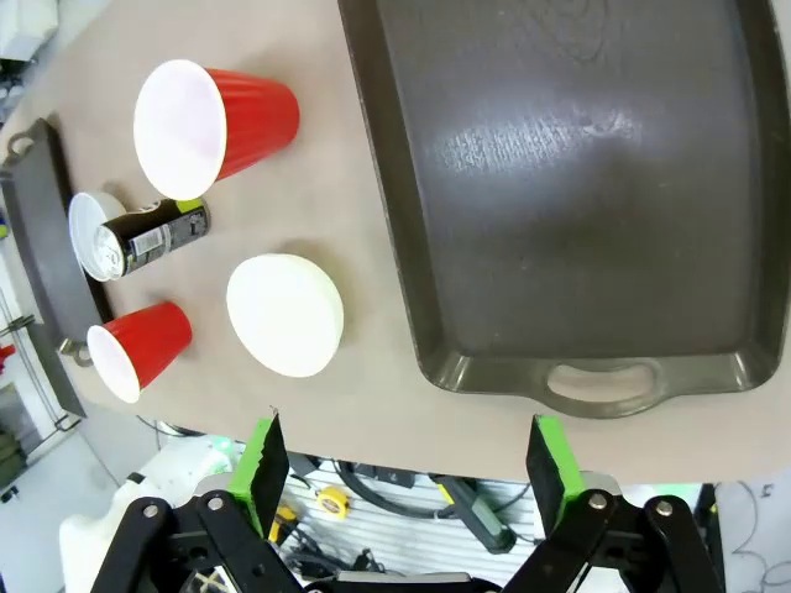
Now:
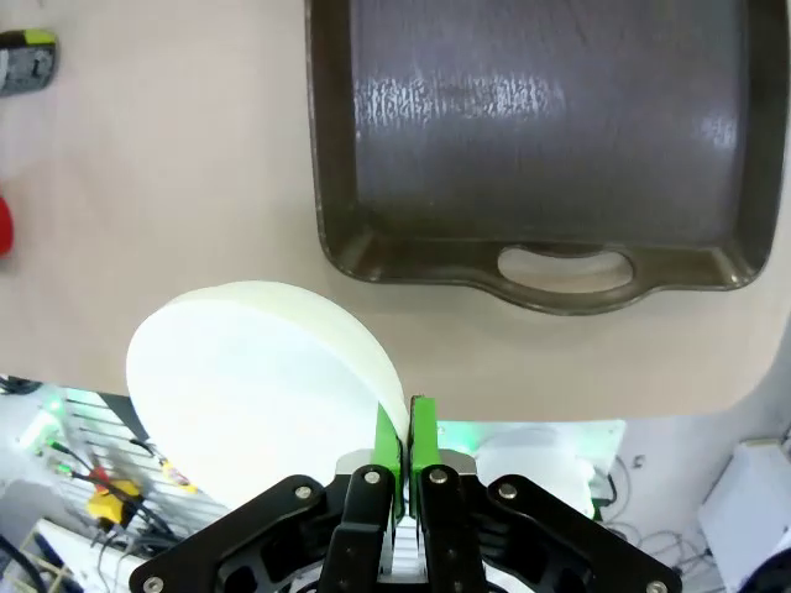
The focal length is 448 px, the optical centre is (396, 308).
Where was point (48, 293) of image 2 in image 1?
[225, 377]
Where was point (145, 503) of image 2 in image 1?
[299, 526]
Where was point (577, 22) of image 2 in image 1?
[594, 186]
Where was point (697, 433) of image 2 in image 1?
out of view
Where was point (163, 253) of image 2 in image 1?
hidden
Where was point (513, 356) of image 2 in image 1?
[571, 437]
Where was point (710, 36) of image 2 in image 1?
[720, 166]
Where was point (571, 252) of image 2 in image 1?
[605, 366]
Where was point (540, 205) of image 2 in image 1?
[578, 333]
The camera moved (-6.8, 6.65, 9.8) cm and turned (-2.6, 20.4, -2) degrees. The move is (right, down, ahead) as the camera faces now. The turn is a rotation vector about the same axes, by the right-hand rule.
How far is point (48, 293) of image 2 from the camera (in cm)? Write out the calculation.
Same point in image 1: (225, 377)
Lens distortion: too large to triangulate
Depth by eye: about 31.6 cm
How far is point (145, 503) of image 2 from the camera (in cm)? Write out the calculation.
Same point in image 1: (299, 526)
Lens distortion: too large to triangulate
Depth by eye: about 67.2 cm
